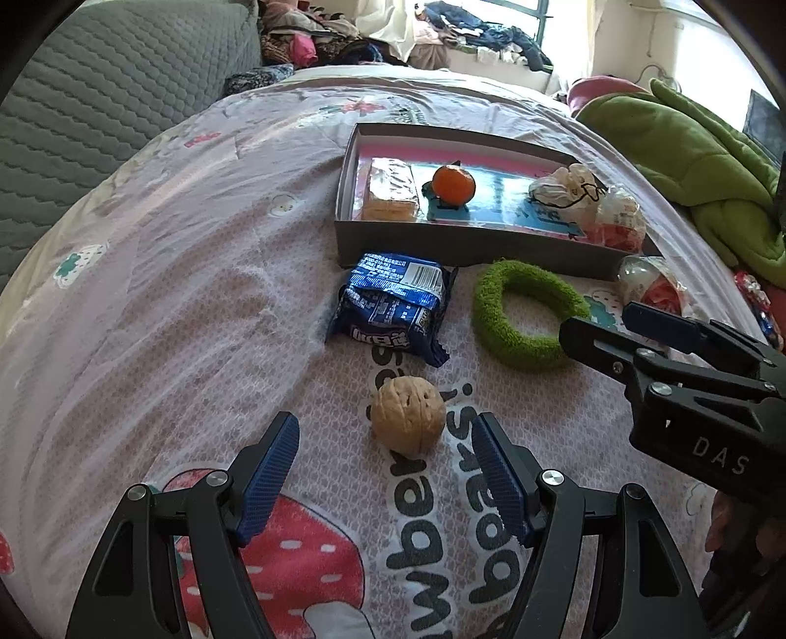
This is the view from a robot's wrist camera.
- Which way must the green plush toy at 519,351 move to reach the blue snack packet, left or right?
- Left.
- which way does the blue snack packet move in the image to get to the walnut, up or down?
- Down.
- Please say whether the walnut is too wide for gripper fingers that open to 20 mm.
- Yes.
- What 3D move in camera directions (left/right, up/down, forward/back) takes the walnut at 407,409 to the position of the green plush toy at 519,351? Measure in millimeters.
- 58 mm right; 21 mm up; 23 mm forward.
